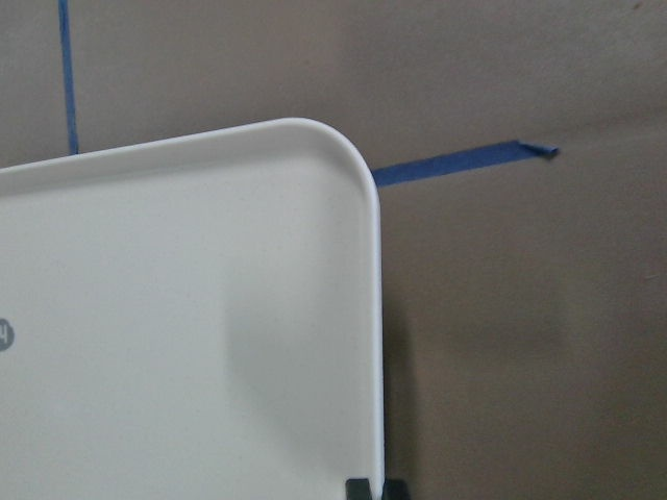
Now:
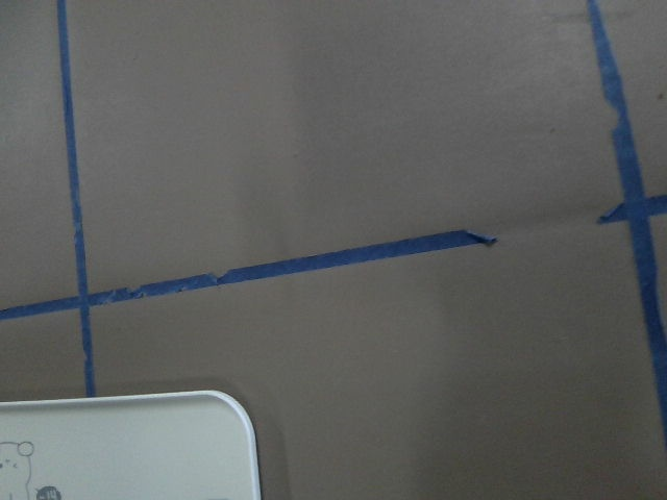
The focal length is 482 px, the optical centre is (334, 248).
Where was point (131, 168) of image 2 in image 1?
[130, 85]
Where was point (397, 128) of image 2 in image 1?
[437, 14]
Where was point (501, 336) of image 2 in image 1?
[564, 276]
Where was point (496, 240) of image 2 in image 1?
[558, 150]
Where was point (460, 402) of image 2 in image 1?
[505, 358]
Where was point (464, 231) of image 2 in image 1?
[515, 142]
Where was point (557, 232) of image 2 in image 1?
[647, 137]
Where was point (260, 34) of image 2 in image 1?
out of view
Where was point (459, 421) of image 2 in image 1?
[503, 382]
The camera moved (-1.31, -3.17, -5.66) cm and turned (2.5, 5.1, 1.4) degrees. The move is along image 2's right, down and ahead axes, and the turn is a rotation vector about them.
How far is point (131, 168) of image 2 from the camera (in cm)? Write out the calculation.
Same point in image 1: (130, 85)
Lens distortion: small
Corrected for the turn = (130, 85) rotated by (-2.5, -5.1, -1.4) degrees = (77, 107)
Shift in y = 107 - 168 = -61 px
Pixels from centre = 107 - 248 = -141 px
Depth = (focal length · move down - pixels from centre · move ahead) / shift = (482 · (-3.17) - (-141) · (-5.66)) / (-61) = (-1527.94 - 798.06) / (-61) = -2326 / (-61) = 38.1 cm
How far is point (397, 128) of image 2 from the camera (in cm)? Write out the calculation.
Same point in image 1: (437, 14)
Lens distortion: small
Corrected for the turn = (437, 14) rotated by (-2.5, -5.1, -1.4) degrees = (386, 41)
Shift in y = 41 - 128 = -87 px
Pixels from centre = 41 - 248 = -207 px
Depth = (focal length · move down - pixels from centre · move ahead) / shift = (482 · (-3.17) - (-207) · (-5.66)) / (-87) = (-1527.94 - 1171.62) / (-87) = -2699.56 / (-87) = 31.0 cm
